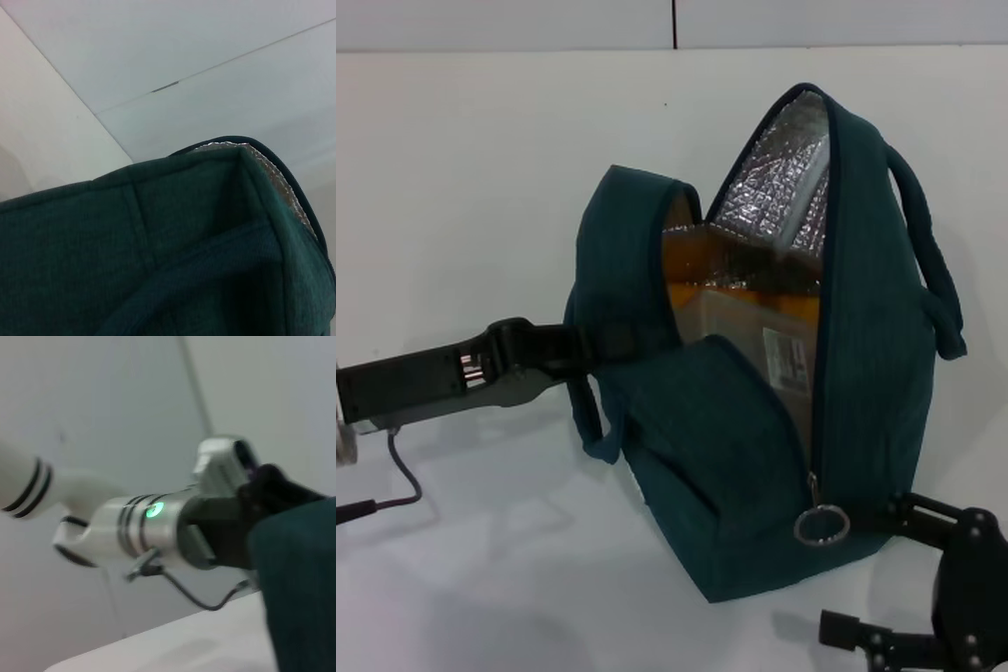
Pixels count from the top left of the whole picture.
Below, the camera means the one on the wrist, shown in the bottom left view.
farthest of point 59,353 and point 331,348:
Point 59,353.
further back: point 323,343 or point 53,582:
Point 53,582.
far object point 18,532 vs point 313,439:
Point 18,532.
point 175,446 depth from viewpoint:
1.54m.
